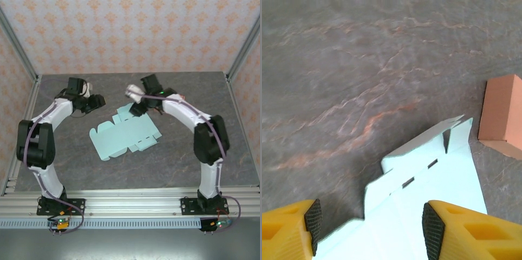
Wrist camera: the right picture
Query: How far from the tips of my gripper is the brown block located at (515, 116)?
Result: It's 0.311 metres.
